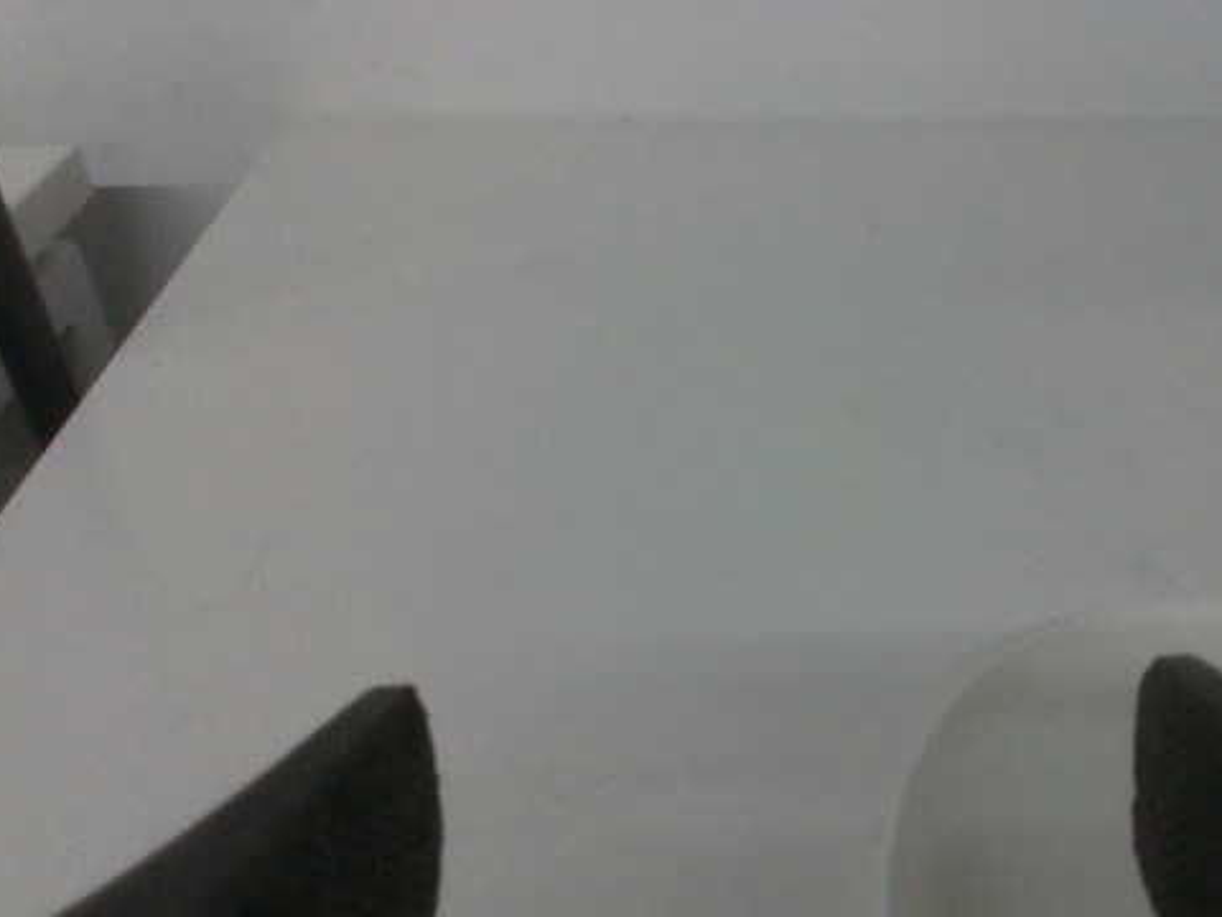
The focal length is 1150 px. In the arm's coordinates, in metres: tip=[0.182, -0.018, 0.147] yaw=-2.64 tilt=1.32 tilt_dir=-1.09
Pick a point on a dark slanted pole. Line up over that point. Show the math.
Dark slanted pole: pixel (1, 255)
Spot straight below the gripper: below the picture
Gap right in the picture ≈ -0.245 m
Gap up in the picture ≈ 0.269 m
Picture right, in the arm's axes = (cos(yaw), sin(yaw)) = (cos(-2.64), sin(-2.64)) = (-0.877, -0.481)
Picture up, in the arm's axes = (-sin(yaw), cos(yaw)) = (0.481, -0.877)
Move = gap right × picture right + gap up × picture up = -0.245 × (-0.877, -0.481) + 0.269 × (0.481, -0.877) = (0.344, -0.118) m
Target = tip + move = (0.182, -0.018) + (0.344, -0.118) = (0.526, -0.136) m
Length of the move = √(0.344² + (-0.118)²) = 0.364 m
Lined up before the move (within 0.02 m)? 0.364 ≥ 0.02, so no
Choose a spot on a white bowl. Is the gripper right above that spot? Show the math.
White bowl: pixel (1065, 701)
Spot straight below the gripper: below the picture
Gap right in the picture ≈ 0.080 m
Gap up in the picture ≈ 0.123 m
Picture right, in the arm's axes = (cos(yaw), sin(yaw)) = (cos(-2.64), sin(-2.64)) = (-0.877, -0.481)
Picture up, in the arm's axes = (-sin(yaw), cos(yaw)) = (0.481, -0.877)
Move = gap right × picture right + gap up × picture up = 0.080 × (-0.877, -0.481) + 0.123 × (0.481, -0.877) = (-0.011, -0.146) m
Target = tip + move = (0.182, -0.018) + (-0.011, -0.146) = (0.171, -0.164) m
Length of the move = √((-0.011)² + (-0.146)²) = 0.146 m
Lined up (within 0.02 m)? 0.146 ≥ 0.02, so no
